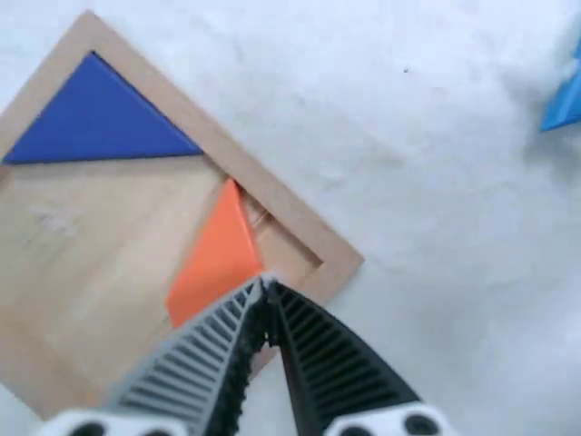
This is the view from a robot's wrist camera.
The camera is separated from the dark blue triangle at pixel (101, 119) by 13.9 cm.
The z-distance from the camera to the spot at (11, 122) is 14.5 cm.
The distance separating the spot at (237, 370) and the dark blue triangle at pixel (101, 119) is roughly 9.6 cm.
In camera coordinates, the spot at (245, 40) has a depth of 13.8 cm.
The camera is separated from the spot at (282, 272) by 14.3 cm.
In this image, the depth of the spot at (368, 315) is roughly 14.3 cm.
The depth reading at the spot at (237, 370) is 9.4 cm.
